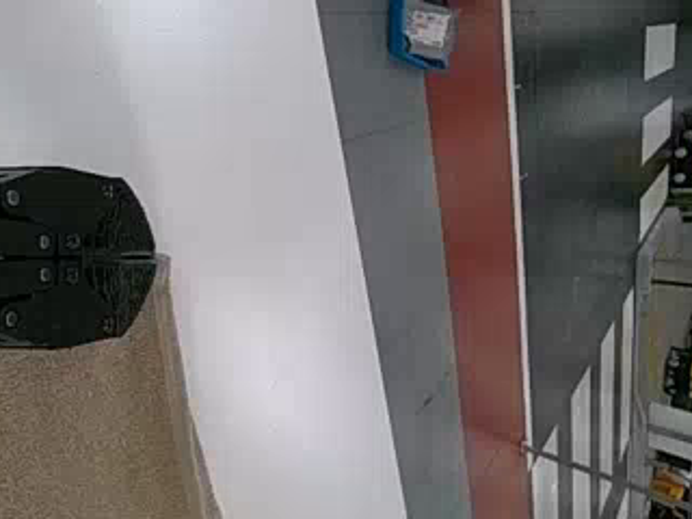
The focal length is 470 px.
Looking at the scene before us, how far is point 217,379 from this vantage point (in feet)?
1.041

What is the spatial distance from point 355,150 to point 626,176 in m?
4.600

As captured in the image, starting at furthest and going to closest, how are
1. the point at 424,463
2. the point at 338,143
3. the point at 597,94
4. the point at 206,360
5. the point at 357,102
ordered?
the point at 597,94 → the point at 424,463 → the point at 357,102 → the point at 338,143 → the point at 206,360

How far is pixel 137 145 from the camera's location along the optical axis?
260mm

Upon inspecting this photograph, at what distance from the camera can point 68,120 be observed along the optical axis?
0.232 m

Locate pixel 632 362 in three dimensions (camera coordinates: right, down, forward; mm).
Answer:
(3653, 1317, 6246)

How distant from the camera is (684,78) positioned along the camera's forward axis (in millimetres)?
7784

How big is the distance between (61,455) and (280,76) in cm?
27.2

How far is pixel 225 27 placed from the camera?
297mm

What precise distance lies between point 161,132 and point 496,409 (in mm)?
2973

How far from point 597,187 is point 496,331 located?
2.270m

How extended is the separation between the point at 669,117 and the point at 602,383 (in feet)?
14.377

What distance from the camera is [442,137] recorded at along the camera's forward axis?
6.933ft

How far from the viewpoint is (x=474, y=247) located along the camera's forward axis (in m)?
2.454

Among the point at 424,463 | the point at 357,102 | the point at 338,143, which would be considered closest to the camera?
the point at 338,143

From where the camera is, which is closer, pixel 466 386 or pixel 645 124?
pixel 466 386

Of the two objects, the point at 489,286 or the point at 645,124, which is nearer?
the point at 489,286

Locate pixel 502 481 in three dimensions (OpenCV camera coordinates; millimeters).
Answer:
(1001, 1428, 3083)

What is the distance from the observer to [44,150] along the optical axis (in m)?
0.225

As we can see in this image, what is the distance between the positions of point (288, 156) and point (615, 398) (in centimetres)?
633.9

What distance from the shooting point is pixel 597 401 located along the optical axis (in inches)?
196.46

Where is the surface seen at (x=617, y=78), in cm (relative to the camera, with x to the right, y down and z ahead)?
(251.8, -168.7, 452.1)

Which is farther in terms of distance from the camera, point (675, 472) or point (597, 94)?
point (675, 472)
